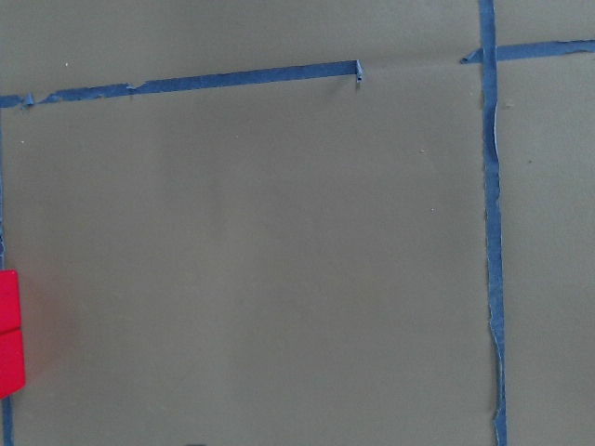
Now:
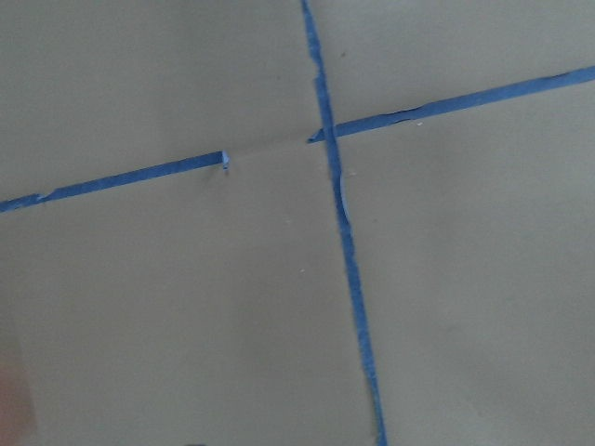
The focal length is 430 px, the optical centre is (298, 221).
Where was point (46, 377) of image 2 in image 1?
[98, 300]
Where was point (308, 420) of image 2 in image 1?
[412, 385]
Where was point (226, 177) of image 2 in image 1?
[356, 90]
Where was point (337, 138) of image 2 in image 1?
[498, 62]
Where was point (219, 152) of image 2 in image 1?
[353, 62]
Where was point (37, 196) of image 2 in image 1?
[125, 87]
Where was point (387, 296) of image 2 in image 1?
[530, 251]
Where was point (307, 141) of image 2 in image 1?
[460, 61]
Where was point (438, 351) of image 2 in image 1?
[583, 321]
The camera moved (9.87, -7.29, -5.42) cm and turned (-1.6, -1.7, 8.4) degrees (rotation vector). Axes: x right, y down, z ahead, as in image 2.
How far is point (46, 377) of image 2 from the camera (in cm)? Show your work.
In image 1: (98, 300)
Lens distortion: small
With the camera's turn undone = (98, 300) rotated by (1.6, 1.7, -8.4) degrees = (127, 314)
Shift in x = 127 − 46 = 81 px
Pixels from centre = 127 − 298 = -171 px
Depth = (focal length × move right − pixels from centre × move ahead) / shift = (430 × 9.87 − (-171) × (-5.42)) / 81 = (4244.1 − 926.82) / 81 = 3317.28 / 81 = 41.0 cm
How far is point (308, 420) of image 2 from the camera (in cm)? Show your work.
In image 1: (412, 385)
Lens distortion: small
With the camera's turn undone = (412, 385) rotated by (1.6, 1.7, -8.4) degrees = (446, 354)
Shift in x = 446 − 308 = 138 px
Pixels from centre = 446 − 298 = 148 px
Depth = (focal length × move right − pixels from centre × move ahead) / shift = (430 × 9.87 − 148 × (-5.42)) / 138 = (4244.1 − (-802.16)) / 138 = 5046.26 / 138 = 36.6 cm
